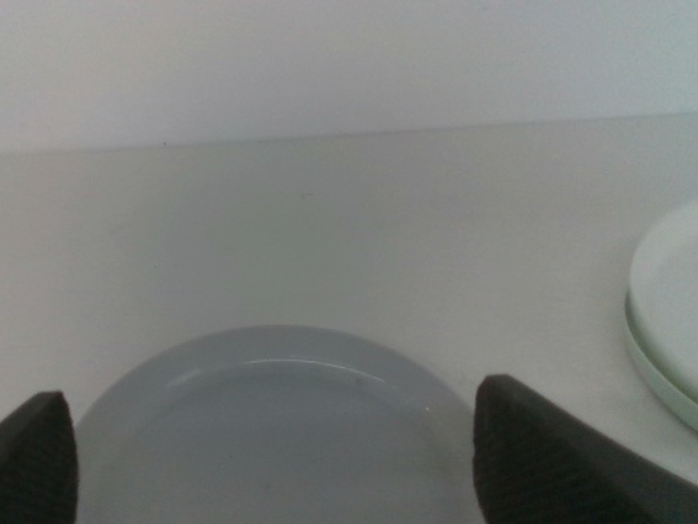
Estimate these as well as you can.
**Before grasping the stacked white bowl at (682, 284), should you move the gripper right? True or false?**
true

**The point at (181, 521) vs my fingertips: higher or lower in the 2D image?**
lower

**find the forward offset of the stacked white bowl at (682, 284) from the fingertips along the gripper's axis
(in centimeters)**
roughly 26.2 centimeters

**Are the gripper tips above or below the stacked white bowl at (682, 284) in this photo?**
below

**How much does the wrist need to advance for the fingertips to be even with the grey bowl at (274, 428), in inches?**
roughly 6.4 inches

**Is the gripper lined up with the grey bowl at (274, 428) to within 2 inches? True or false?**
false

